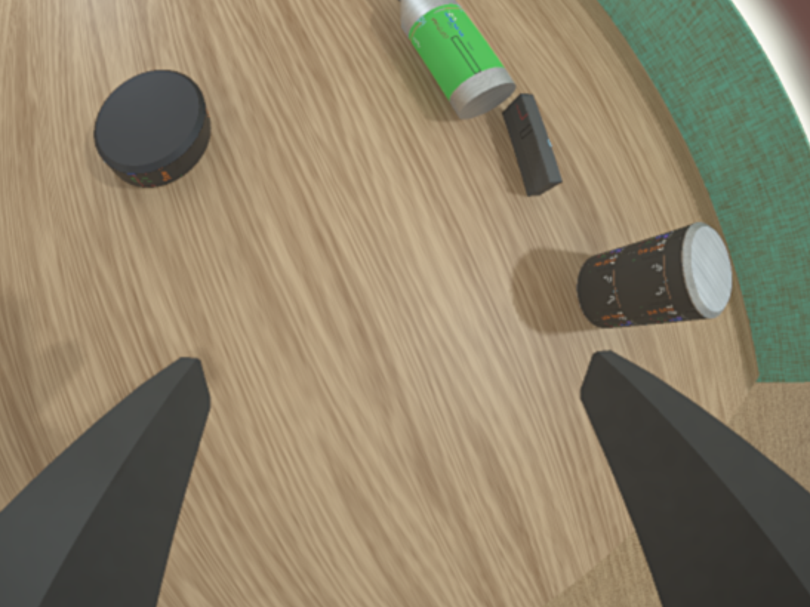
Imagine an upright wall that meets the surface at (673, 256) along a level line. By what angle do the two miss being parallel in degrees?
0
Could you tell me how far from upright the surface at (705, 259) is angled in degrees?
90
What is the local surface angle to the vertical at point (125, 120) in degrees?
90
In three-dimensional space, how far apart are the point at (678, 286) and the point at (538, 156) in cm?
15
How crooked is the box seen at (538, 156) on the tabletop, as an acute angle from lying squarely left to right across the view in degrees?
79
